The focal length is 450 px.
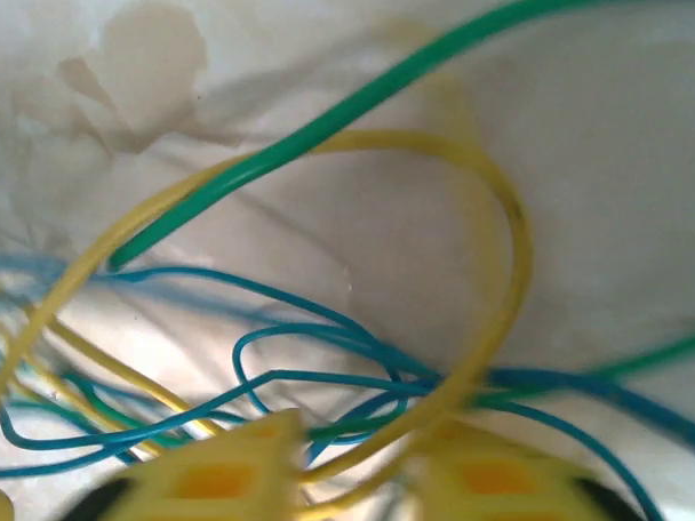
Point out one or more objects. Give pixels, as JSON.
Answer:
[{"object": "green cable", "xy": [365, 96]}]

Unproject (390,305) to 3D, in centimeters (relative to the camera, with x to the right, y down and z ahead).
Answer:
(0.8, 0.9, 8.7)

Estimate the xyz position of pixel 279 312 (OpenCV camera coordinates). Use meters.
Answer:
(-0.015, 0.012, 0.100)

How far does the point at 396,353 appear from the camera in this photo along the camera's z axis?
9.1 centimetres

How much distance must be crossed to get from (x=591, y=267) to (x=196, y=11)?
7.9cm

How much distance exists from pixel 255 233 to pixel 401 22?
4.9cm

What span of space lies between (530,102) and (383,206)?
0.028 meters

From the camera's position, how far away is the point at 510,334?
0.260 feet

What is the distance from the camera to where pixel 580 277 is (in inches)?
2.77

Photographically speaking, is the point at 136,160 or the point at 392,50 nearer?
the point at 392,50

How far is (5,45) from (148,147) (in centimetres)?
4.1

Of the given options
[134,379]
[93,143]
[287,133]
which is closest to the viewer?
[287,133]

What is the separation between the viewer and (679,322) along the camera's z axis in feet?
0.221

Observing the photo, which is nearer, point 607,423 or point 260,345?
point 607,423

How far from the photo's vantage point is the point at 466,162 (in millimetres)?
70

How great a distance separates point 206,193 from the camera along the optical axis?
91 mm

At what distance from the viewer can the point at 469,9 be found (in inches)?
2.42

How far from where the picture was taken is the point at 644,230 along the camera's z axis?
6.4 centimetres
